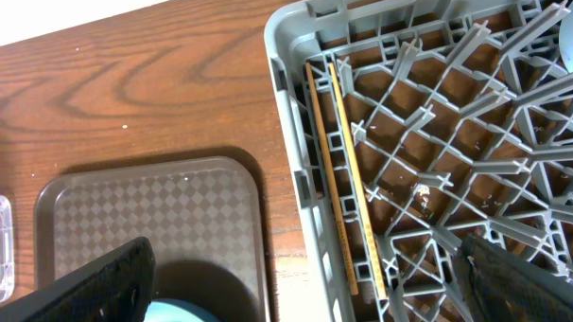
1. Which way and how far, horizontally and vertically, to line the fingers up with the grey rack at (312, 19)? Report lengths in inches.
right by 0.4 inches and up by 2.5 inches
2. fingertips to the grey rack at (312, 19), forward component along the gripper's axis only? Report lengths in inches.
8.5 inches
